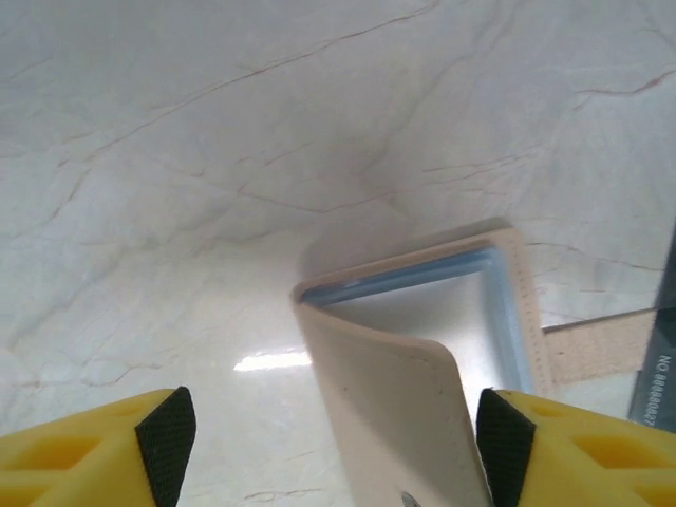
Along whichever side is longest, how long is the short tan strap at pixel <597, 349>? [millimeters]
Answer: Roughly 36 millimeters at its longest.
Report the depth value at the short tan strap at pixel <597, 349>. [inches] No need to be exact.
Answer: It's 6 inches away.
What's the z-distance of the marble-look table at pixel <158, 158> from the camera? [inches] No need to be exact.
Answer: Approximately 6 inches.
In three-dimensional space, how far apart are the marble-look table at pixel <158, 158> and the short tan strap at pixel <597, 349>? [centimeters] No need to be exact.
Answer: 17 centimeters or so.
